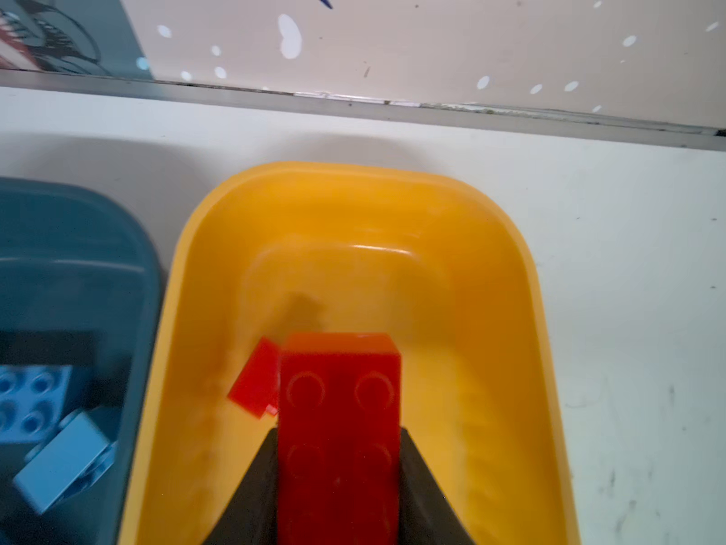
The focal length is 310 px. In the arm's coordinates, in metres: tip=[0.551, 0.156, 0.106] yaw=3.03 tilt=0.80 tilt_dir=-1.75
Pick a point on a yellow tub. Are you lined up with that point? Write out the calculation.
Yellow tub: at (313, 246)
Going straight down, the gripper lands at: (334, 442)
Offset right in the image ≈ -0.008 m
Offset up in the image ≈ 0.093 m
Image right, in the arm's axes = (cos(yaw), sin(yaw)) = (cos(3.03), sin(3.03)) = (-0.994, 0.111)
Image up, in the arm's axes = (-sin(yaw), cos(yaw)) = (-0.111, -0.994)
Move = offset right × image right + offset up × image up = -0.008 × (-0.994, 0.111) + 0.093 × (-0.111, -0.994) = (-0.002, -0.093) m
New position = tip + move = (0.551, 0.156) + (-0.002, -0.093) = (0.549, 0.063) m
Length of the move = √((-0.002)² + (-0.093)²) = 0.093 m
Lined up (within 0.02 m)? 0.093 ≥ 0.02, so no
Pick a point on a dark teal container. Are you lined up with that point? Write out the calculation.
Dark teal container: at (32, 277)
Going straight down, the gripper lands at: (334, 442)
Offset right in the image ≈ -0.169 m
Offset up in the image ≈ 0.070 m
Image right, in the arm's axes = (cos(yaw), sin(yaw)) = (cos(3.03), sin(3.03)) = (-0.994, 0.111)
Image up, in the arm's axes = (-sin(yaw), cos(yaw)) = (-0.111, -0.994)
Move = offset right × image right + offset up × image up = -0.169 × (-0.994, 0.111) + 0.070 × (-0.111, -0.994) = (0.160, -0.088) m
New position = tip + move = (0.551, 0.156) + (0.160, -0.088) = (0.711, 0.068) m
Length of the move = √(0.160² + (-0.088)²) = 0.183 m
Lined up (within 0.02 m)? 0.183 ≥ 0.02, so no
